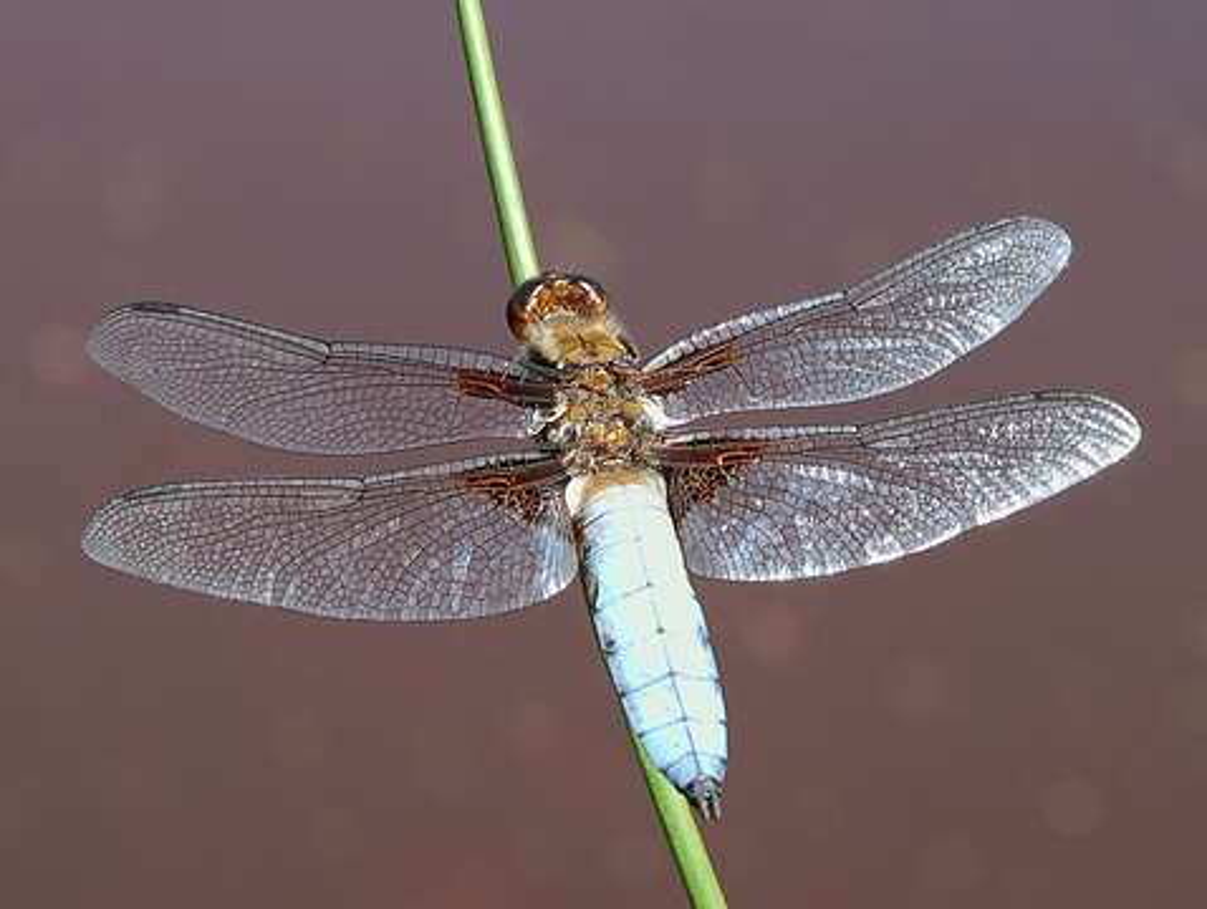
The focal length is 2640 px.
Relative to the camera, the broad-bodied chaser dragonfly at (607, 460) sits at a depth of 17.5 centimetres.
In camera coordinates, the spot at pixel (655, 410) has a depth of 18.0 centimetres.
Relative to the camera, the spot at pixel (327, 359) sits at a depth of 18.2 centimetres.
Looking through the camera, the spot at pixel (642, 642) is about 16.6 centimetres away.
The range from the camera to the spot at pixel (655, 665) is 16.4 centimetres.
The distance separating the broad-bodied chaser dragonfly at (607, 460) and the spot at pixel (642, 642) is roughly 1.5 centimetres.
The estimated distance from the spot at pixel (655, 665) to the spot at pixel (655, 410) is 2.2 centimetres.
